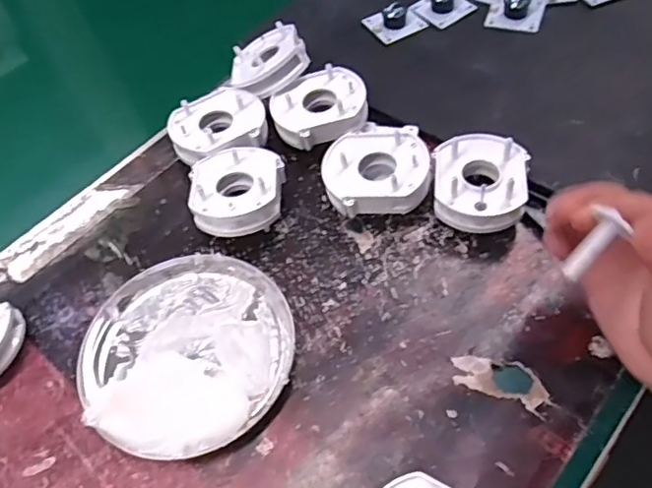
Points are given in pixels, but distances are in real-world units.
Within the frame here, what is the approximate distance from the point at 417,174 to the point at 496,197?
5.3cm

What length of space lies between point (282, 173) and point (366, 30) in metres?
0.191

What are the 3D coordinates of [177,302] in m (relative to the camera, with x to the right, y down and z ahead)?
(-0.097, 0.038, 0.384)

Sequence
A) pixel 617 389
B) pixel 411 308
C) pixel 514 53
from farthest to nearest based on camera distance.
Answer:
pixel 514 53 > pixel 411 308 > pixel 617 389

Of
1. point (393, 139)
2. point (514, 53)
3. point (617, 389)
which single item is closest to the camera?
point (617, 389)

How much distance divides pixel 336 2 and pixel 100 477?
0.436 m

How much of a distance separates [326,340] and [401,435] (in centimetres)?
7.2

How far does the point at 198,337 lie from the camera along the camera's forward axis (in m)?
0.366

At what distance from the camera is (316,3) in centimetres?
54.4

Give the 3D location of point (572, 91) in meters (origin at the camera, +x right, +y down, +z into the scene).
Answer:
(0.190, -0.117, 0.450)

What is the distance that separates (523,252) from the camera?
0.379m

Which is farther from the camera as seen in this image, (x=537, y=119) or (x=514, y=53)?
(x=514, y=53)

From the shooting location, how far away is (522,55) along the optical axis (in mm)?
475

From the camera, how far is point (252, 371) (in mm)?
347

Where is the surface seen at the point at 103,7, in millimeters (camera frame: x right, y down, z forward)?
(-324, -346, 853)

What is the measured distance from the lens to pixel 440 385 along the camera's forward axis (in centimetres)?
33.4

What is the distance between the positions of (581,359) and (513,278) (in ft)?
0.206

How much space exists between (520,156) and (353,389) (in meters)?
0.188

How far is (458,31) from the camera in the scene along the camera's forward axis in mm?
510

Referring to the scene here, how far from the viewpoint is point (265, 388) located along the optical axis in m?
0.342

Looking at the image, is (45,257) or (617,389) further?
(45,257)

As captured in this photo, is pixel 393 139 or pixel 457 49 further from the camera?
pixel 457 49

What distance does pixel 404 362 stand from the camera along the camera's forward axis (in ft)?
1.127
